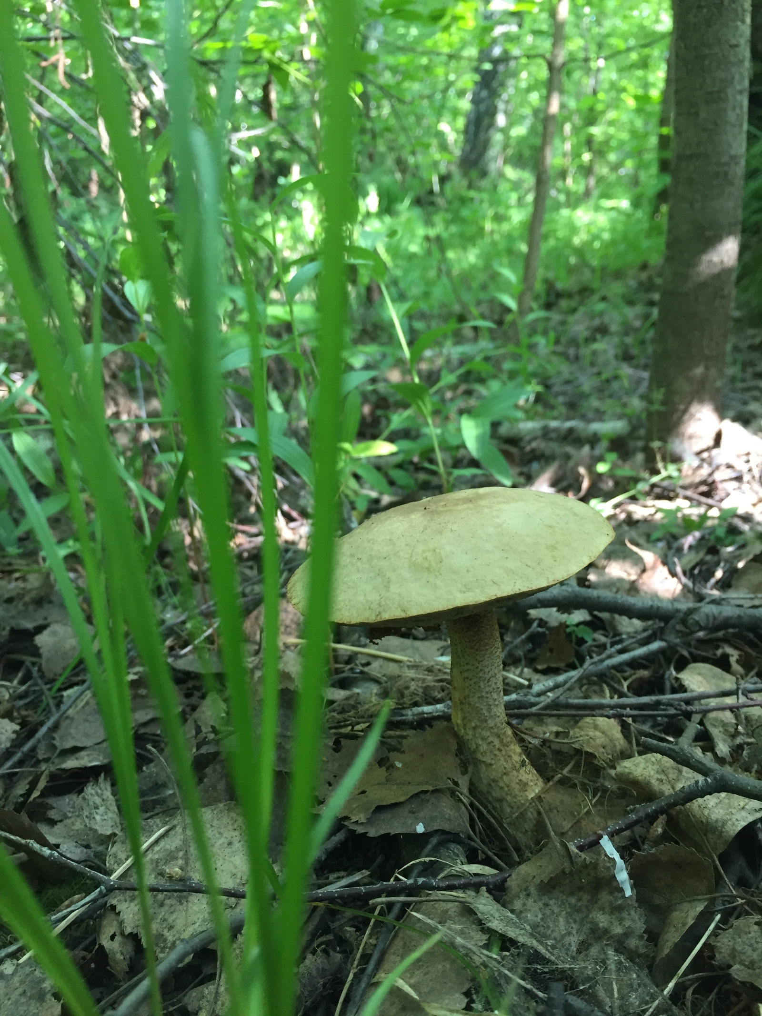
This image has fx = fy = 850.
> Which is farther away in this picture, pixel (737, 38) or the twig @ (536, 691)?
Pixel (737, 38).
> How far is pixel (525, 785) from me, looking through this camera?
0.243 meters.
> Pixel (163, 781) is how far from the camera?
0.267 meters.
